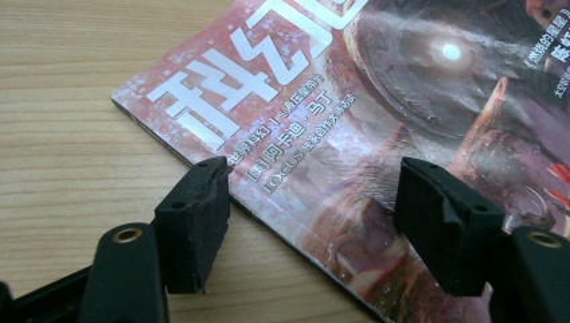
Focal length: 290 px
**Quick one: depth of the spot at 557,42? In mm, please.**
Approx. 160 millimeters

**Pick the farther one: the spot at 249,228 or the spot at 36,132.**
The spot at 36,132

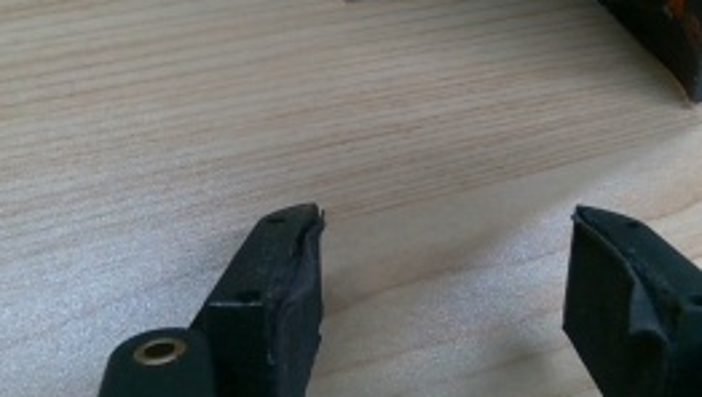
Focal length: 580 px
**Quick one: depth of the spot at 400,151? In mm, please.**
Approx. 130 millimeters

**Pick the farther one: the spot at 555,366 or the spot at 614,44.**
The spot at 614,44

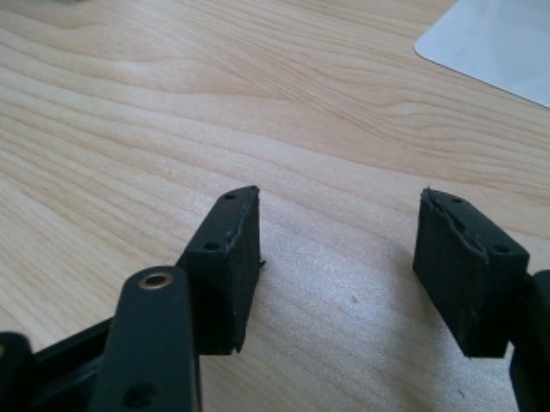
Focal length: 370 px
**Quick one: depth of the spot at 91,60? In mm, please.**
Approx. 170 millimeters

**Pick the farther one: the spot at 287,127 or the spot at 42,368.**
The spot at 287,127

